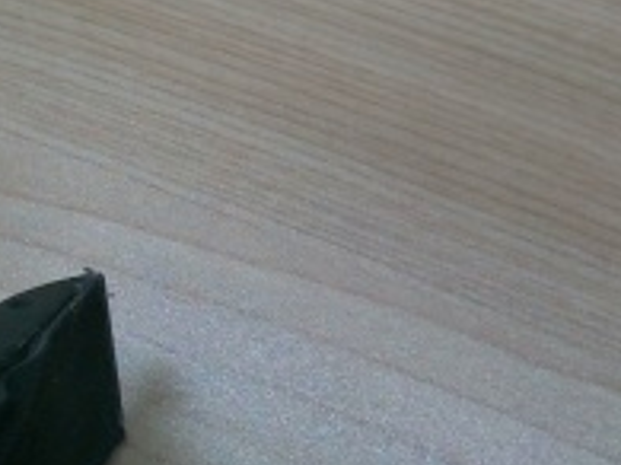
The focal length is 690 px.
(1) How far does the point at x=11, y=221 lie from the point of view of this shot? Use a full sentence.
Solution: Seen from the camera, the point at x=11, y=221 lies at a depth of 11.8 cm.
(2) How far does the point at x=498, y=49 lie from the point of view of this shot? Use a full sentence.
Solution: Seen from the camera, the point at x=498, y=49 lies at a depth of 12.6 cm.
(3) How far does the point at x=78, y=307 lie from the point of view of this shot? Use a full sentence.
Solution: Seen from the camera, the point at x=78, y=307 lies at a depth of 7.8 cm.
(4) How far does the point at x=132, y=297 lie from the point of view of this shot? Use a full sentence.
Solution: Seen from the camera, the point at x=132, y=297 lies at a depth of 11.0 cm.
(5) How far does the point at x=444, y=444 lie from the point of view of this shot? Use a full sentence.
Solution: Seen from the camera, the point at x=444, y=444 lies at a depth of 9.4 cm.
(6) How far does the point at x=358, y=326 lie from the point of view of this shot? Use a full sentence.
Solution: Seen from the camera, the point at x=358, y=326 lies at a depth of 10.4 cm.
